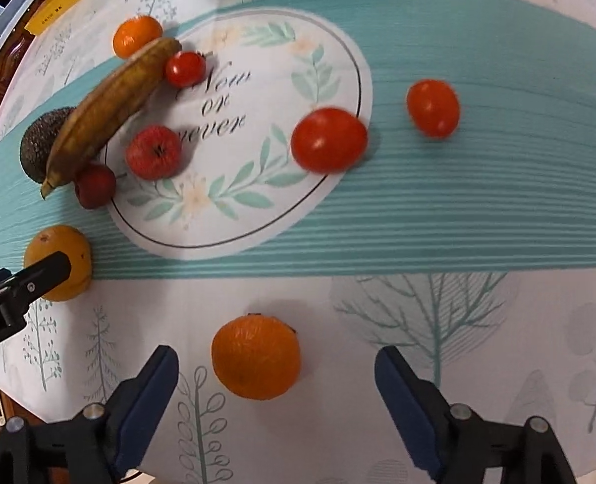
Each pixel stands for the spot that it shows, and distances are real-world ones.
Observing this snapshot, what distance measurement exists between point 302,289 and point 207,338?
59mm

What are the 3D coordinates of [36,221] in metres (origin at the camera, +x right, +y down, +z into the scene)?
(-0.254, -0.027, 0.214)

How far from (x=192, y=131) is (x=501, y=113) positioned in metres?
0.192

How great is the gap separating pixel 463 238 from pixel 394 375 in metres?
0.080

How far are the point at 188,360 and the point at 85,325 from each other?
0.321 feet

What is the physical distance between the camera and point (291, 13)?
182 mm

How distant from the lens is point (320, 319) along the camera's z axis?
0.143 m

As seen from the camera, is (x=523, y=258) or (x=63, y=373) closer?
(x=523, y=258)

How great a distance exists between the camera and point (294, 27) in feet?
0.585

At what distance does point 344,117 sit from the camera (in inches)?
5.17

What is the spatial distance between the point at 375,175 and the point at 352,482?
0.164 m

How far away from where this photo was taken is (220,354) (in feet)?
0.395

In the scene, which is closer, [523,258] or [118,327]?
[523,258]

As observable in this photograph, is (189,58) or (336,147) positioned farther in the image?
(189,58)

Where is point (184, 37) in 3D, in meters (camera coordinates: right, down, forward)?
(-0.092, -0.179, 0.204)

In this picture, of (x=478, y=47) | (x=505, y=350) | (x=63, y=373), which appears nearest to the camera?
(x=505, y=350)

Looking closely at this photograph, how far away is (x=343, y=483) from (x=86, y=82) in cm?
40.9

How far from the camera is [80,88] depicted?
234 mm

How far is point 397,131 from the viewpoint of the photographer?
15.0 cm

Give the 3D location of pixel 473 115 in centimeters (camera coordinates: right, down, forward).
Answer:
(10.1, -7.4, 14.1)

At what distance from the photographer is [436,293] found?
13.3 cm

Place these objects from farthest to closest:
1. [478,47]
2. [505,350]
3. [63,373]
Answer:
[63,373], [478,47], [505,350]

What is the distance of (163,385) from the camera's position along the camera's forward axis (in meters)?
0.089
